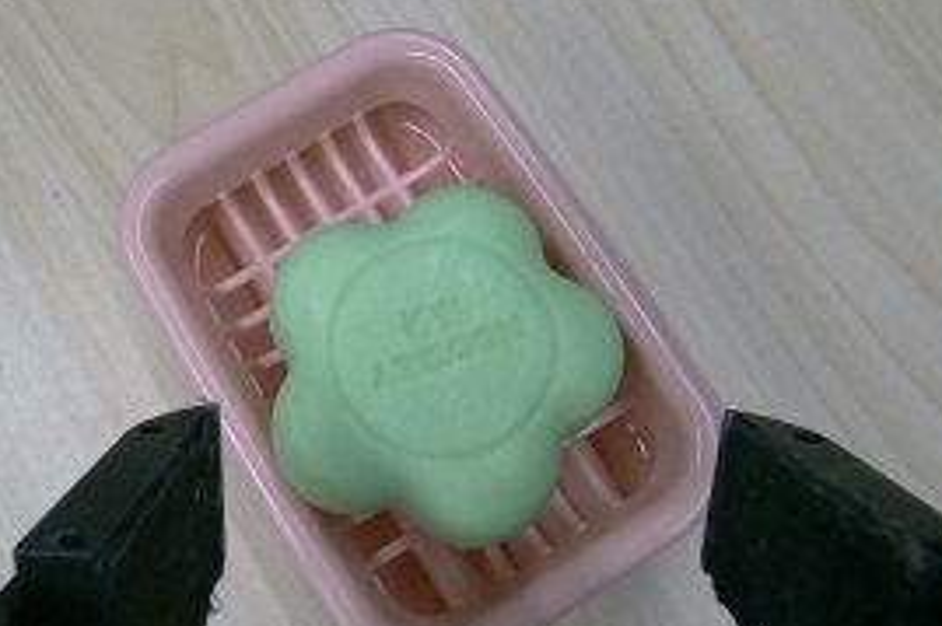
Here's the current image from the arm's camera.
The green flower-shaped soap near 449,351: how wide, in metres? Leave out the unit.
0.059

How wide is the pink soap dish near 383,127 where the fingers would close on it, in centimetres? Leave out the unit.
8.4

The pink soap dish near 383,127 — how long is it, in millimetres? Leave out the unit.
119

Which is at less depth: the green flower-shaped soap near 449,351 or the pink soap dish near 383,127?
green flower-shaped soap

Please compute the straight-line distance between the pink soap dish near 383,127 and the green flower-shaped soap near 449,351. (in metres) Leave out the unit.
0.065

